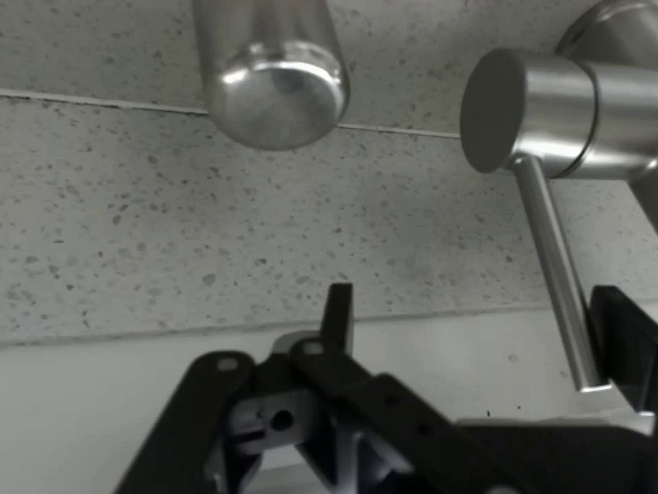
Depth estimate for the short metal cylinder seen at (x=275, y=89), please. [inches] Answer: 5.7 inches
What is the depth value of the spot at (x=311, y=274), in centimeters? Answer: 20.0 centimeters
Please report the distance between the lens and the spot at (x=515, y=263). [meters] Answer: 0.232 meters
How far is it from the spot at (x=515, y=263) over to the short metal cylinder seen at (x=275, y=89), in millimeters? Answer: 145 millimeters
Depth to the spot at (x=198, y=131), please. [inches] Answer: 8.8 inches
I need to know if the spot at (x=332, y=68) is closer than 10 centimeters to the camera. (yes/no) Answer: no
